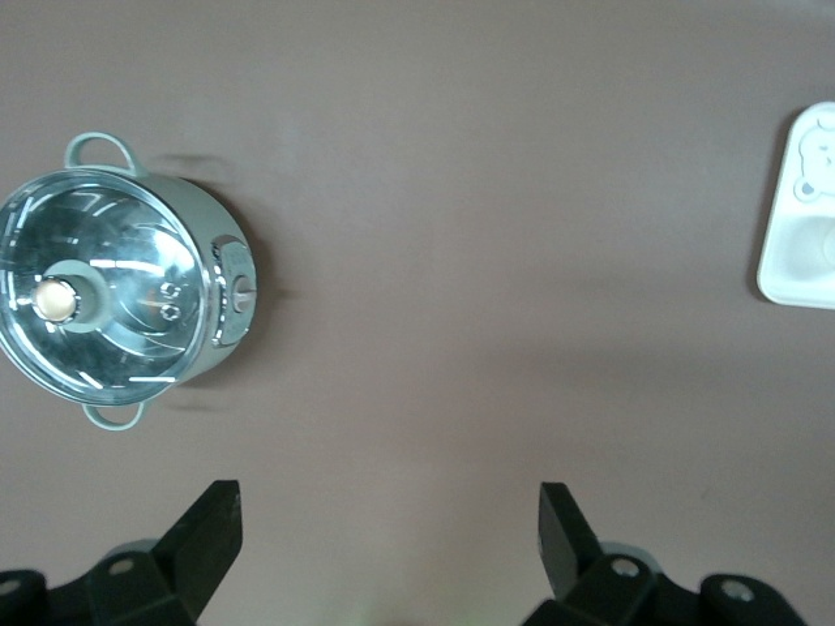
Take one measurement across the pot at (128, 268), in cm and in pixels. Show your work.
Physical span ≈ 26.2 cm
Edge pixels: (23, 371), (203, 191)
Apparent span = √((203 - 23)² + (371 - 191)²) = 255 px
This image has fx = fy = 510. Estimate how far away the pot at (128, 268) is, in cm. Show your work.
Depth = focal length × physical span / apparent span = 510 × 26.2 / 255 = 52.4 cm
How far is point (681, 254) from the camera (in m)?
0.593
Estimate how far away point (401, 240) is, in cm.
61.0
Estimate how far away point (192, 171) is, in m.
0.611
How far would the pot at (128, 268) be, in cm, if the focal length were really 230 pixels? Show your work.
Depth = focal length × physical span / apparent span = 230 × 26.2 / 255 = 23.6 cm
